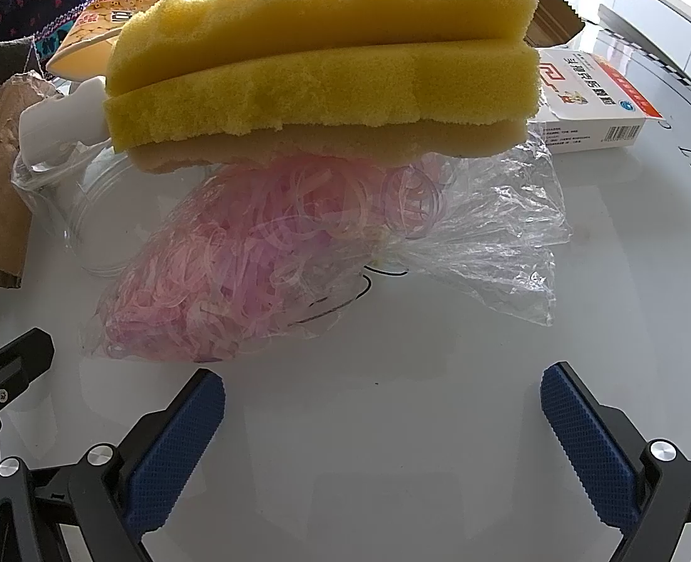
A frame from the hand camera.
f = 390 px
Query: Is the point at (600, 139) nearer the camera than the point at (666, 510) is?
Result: No
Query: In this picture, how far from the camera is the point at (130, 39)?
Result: From the viewpoint of this photo, the point at (130, 39) is 6.1 centimeters away.
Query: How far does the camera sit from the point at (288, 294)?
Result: The estimated depth of the point at (288, 294) from the camera is 9.5 centimeters.
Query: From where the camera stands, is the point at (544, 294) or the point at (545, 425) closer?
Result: Of the two, the point at (544, 294) and the point at (545, 425), the one nearest the camera is the point at (545, 425).
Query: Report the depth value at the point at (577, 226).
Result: The camera sees the point at (577, 226) at a depth of 13.7 centimeters.
